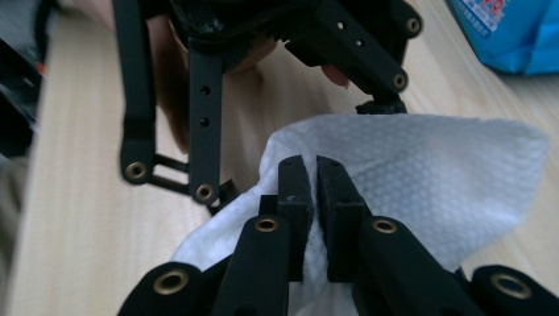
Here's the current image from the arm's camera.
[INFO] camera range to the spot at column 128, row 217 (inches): 6
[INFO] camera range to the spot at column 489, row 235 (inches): 5
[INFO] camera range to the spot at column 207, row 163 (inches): 4
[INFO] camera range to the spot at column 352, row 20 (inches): 4
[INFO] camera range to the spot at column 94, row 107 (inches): 7
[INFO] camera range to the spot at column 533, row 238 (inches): 5
